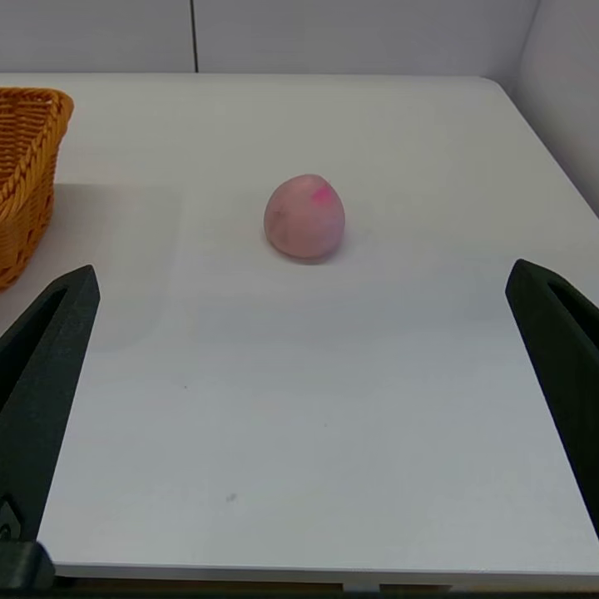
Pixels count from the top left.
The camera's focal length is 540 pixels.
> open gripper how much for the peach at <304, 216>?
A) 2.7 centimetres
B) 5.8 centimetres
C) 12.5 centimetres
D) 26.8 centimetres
B
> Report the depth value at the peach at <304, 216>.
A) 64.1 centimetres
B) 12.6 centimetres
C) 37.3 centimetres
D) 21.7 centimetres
C
